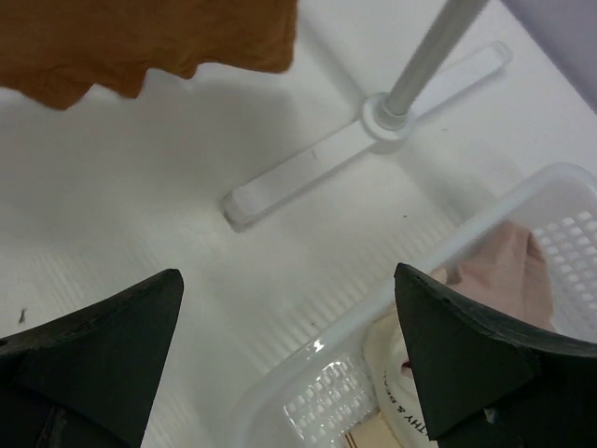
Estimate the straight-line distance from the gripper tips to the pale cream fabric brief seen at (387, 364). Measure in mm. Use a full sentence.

From the fingertips, the distance to the pale cream fabric brief seen at (387, 364) comes to 165 mm.

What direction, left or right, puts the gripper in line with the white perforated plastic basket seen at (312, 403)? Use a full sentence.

Relative to the end effector, the white perforated plastic basket seen at (312, 403) falls on the right.

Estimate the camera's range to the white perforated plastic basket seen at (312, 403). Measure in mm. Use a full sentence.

From where the picture was taken, the white perforated plastic basket seen at (312, 403) is about 310 mm away.

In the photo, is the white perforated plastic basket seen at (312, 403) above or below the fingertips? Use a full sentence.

In the photo, the white perforated plastic basket seen at (312, 403) is below the fingertips.

